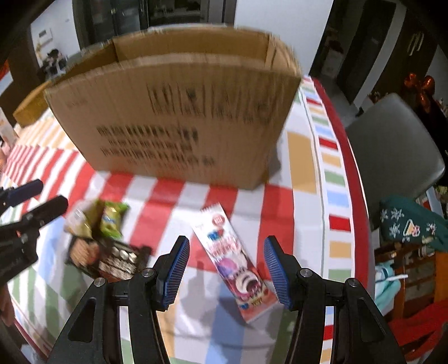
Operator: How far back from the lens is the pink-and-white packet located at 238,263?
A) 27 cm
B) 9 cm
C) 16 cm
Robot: C
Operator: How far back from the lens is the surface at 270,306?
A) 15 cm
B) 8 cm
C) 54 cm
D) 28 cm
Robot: A
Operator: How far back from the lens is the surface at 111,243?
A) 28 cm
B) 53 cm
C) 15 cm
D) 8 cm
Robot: C
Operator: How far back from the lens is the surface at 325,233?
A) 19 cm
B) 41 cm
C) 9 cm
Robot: A
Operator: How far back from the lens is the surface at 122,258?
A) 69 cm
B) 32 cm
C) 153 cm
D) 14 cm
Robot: D
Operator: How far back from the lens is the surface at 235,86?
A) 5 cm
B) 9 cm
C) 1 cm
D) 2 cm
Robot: B
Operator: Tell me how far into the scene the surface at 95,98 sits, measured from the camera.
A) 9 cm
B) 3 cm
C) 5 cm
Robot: A
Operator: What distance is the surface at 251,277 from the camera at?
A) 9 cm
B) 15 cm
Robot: B
